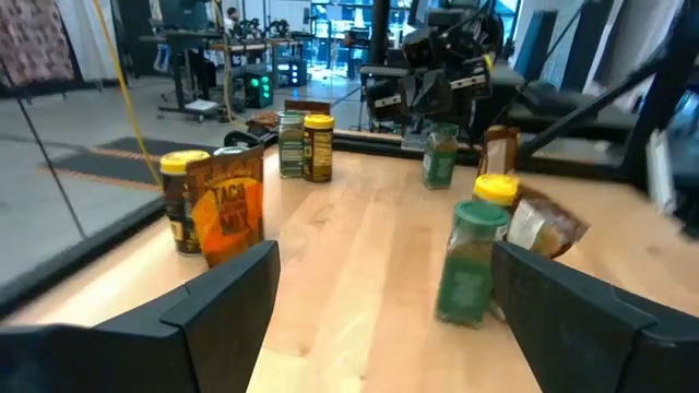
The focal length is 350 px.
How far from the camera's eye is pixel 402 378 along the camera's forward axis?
264mm

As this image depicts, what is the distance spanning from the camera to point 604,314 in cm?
6.4

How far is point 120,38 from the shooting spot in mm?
4854

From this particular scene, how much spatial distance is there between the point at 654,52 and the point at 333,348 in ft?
2.355

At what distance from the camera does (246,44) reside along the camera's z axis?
4.483 m

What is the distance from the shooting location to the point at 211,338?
0.067 meters

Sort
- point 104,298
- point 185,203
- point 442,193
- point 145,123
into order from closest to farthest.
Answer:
point 104,298, point 185,203, point 442,193, point 145,123

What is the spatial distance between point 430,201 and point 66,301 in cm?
46.0

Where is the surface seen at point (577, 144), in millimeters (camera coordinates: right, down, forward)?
(575, -143, 898)

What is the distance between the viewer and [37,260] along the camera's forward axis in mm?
1656

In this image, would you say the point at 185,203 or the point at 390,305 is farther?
the point at 185,203

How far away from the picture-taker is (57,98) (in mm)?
4525

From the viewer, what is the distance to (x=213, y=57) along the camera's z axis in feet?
14.724

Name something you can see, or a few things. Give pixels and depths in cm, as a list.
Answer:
- spices [468,273]: 29.2 cm
- green jar [439,156]: 57.6 cm

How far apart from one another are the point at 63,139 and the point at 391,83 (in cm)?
382.9

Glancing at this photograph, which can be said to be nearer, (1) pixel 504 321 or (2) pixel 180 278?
(1) pixel 504 321

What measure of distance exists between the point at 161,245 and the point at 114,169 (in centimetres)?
279.2

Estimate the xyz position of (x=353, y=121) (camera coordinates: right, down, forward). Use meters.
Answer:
(0.009, -0.850, 3.834)
